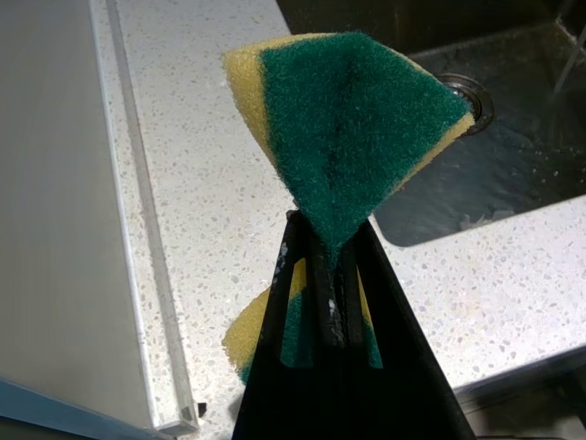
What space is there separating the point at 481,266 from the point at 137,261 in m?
0.219

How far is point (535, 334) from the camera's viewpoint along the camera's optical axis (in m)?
0.288

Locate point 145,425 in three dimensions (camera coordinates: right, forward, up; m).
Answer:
(-0.075, 0.236, -0.105)

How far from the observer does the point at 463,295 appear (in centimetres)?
29.6

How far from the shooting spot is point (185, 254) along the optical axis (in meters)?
0.319

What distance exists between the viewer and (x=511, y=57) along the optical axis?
726 mm

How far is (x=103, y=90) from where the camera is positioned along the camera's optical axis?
365 millimetres

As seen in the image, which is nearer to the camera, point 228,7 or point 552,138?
point 228,7

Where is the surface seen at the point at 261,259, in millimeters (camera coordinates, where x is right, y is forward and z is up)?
(-21, 317, -27)

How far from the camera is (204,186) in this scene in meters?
0.344

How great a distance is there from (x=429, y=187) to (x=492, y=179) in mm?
84

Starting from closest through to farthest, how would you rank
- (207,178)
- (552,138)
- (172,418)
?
(172,418)
(207,178)
(552,138)

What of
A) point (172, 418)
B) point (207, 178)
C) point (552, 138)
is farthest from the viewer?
point (552, 138)

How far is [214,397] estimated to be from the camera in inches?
10.82

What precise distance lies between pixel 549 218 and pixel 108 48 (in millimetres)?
360

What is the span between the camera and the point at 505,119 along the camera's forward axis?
67.0 centimetres

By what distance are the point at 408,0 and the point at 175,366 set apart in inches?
22.83

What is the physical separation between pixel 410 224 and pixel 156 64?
348 mm

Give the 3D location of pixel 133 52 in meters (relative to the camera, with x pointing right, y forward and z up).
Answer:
(-0.135, 0.406, 0.141)

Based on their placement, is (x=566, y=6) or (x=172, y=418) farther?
(x=566, y=6)

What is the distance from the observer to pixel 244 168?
0.352m

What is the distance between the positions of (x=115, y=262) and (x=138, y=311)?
1.28 inches

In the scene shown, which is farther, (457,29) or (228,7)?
(457,29)
